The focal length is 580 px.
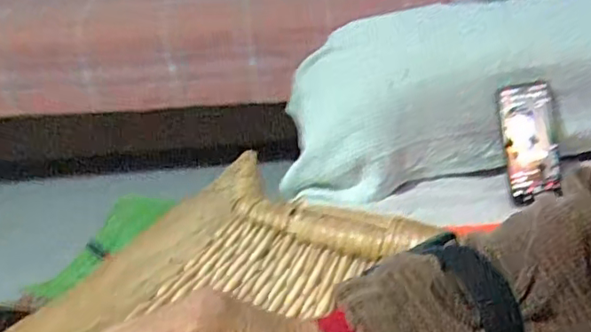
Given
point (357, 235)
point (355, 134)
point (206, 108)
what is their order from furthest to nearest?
point (206, 108)
point (355, 134)
point (357, 235)

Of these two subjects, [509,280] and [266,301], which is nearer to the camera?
[509,280]

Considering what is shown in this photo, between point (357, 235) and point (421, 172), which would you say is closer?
point (357, 235)

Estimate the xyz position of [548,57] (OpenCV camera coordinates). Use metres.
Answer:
(0.350, -0.150, 0.800)

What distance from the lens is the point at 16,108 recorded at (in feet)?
5.212

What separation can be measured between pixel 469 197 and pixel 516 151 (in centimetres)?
9.9

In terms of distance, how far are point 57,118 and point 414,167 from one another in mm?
1200

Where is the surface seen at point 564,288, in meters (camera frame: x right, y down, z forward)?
(0.140, 0.064, 0.301)

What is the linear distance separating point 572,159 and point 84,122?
1334mm

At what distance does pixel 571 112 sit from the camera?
79.4 centimetres

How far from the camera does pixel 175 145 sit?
175.2cm

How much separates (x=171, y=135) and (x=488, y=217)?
3.587 ft

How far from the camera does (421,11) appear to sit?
0.948 meters

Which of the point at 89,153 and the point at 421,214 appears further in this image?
the point at 89,153

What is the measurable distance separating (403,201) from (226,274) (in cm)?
38.7

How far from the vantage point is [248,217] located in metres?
0.531

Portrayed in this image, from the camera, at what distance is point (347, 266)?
18.85 inches

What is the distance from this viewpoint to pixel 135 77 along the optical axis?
161.3cm

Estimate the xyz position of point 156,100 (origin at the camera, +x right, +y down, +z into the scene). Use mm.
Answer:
(-401, -188, 1670)

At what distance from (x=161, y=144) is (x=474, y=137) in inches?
44.68

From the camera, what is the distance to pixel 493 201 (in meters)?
0.835

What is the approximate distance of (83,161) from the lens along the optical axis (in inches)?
70.36

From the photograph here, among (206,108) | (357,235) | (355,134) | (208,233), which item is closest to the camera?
(357,235)
